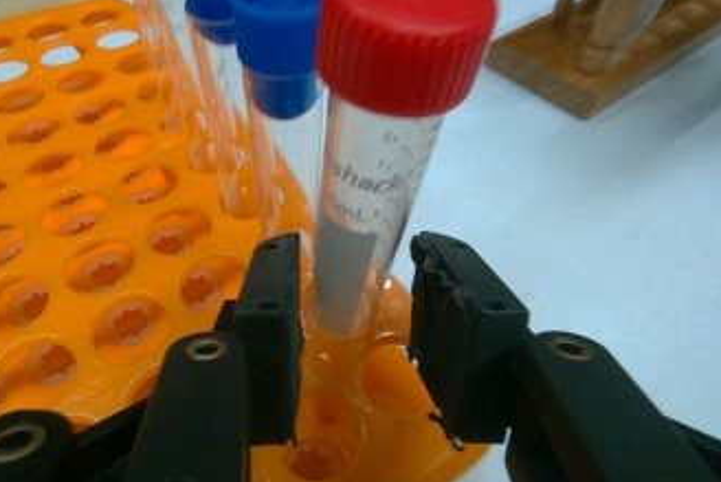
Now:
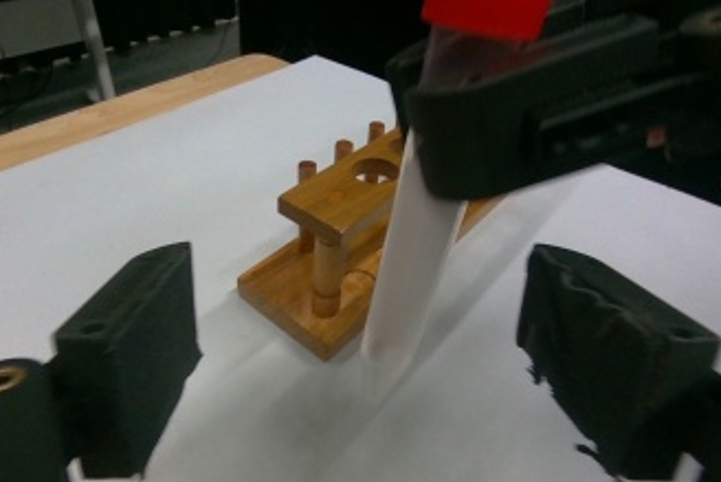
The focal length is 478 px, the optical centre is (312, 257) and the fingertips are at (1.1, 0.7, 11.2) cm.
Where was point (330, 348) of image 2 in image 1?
[595, 104]
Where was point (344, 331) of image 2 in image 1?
[611, 89]
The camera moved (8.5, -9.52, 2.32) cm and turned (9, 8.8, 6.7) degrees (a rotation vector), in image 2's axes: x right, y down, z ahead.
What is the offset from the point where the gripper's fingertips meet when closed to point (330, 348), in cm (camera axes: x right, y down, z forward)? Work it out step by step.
Match in image 1: (595, 104)
Lens distortion: small
With the camera's turn undone = (595, 104) rotated by (-9, -8.8, -6.7) degrees = (482, 167)
Shift in y = 167 − 348 = -181 px
Pixels from centre = 167 − 257 = -90 px
Depth = (focal length × move down − pixels from centre × move ahead) ÷ shift = (478 × (-9.52) − (-90) × 2.32) ÷ (-181) = (-4550.56 − (-208.8)) ÷ (-181) = -4341.76 ÷ (-181) = 24.0 cm
Right of the camera = (x − centre x) × depth ÷ focal length = (330 − 312) × 24.0 ÷ 478 = 0.9 cm
Down from the camera = (y − centre y) × depth ÷ focal length = (348 − 257) × 24.0 ÷ 478 = 4.6 cm
Offset = (right, down, depth) − fingertips = (0.9, 4.6, 24.0) − (1.1, 0.7, 11.2) = (-0.2, 3.9, 12.8) cm
Between the fingers? no
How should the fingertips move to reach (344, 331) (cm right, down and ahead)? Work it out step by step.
Match in image 1: (611, 89)
Lens distortion: small
With the camera's turn undone = (611, 89) rotated by (-9, -8.8, -6.7) degrees = (493, 153)
Shift in y = 153 − 331 = -178 px
Pixels from centre = 153 − 257 = -104 px
Depth = (focal length × move down − pixels from centre × move ahead) ÷ shift = (478 × (-9.52) − (-104) × 2.32) ÷ (-178) = (-4550.56 − (-241.28)) ÷ (-178) = -4309.28 ÷ (-178) = 24.2 cm
Right of the camera = (x − centre x) × depth ÷ focal length = (344 − 312) × 24.2 ÷ 478 = 1.6 cm
Down from the camera = (y − centre y) × depth ÷ focal length = (331 − 257) × 24.2 ÷ 478 = 3.7 cm
Offset = (right, down, depth) − fingertips = (1.6, 3.7, 24.2) − (1.1, 0.7, 11.2) = (0.5, 3.0, 13.0) cm
Between the fingers? no
